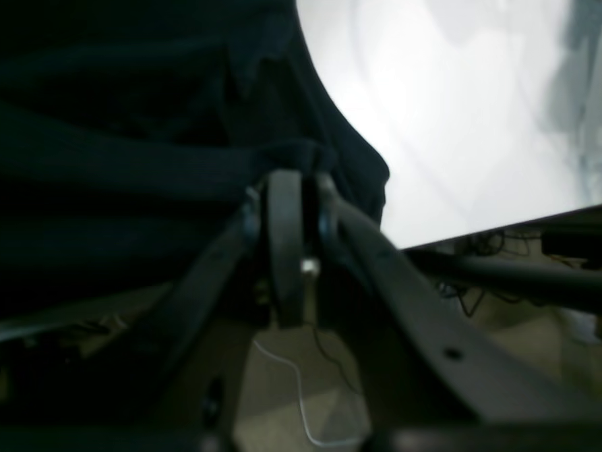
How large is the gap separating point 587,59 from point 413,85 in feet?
0.526

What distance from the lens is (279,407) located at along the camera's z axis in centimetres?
97.0

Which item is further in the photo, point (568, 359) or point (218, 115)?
point (568, 359)

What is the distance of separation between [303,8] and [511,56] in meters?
0.149

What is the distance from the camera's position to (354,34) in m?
0.207

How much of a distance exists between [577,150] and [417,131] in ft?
0.468

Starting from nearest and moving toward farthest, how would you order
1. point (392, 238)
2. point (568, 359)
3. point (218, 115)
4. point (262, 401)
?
1. point (218, 115)
2. point (392, 238)
3. point (262, 401)
4. point (568, 359)

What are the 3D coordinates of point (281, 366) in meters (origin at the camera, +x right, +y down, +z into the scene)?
(-0.051, 0.369, 0.969)

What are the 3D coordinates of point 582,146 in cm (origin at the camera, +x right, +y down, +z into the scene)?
(21.0, -5.9, 27.2)

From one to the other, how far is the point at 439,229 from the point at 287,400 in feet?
2.906

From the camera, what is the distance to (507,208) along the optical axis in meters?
0.248

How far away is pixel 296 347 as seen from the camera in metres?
0.981

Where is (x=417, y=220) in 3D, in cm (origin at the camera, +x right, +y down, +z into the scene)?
(7.1, -0.3, 22.4)

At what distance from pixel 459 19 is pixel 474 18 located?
0.042 feet

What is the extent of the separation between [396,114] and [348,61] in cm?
4.1

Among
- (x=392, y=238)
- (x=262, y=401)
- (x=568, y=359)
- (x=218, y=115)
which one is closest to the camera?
(x=218, y=115)

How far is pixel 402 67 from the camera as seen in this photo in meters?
0.218

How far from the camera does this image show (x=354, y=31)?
0.679ft

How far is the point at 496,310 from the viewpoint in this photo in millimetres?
1255

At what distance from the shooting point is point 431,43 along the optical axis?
225mm

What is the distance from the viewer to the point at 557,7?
26.1 cm

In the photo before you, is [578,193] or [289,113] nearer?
[289,113]
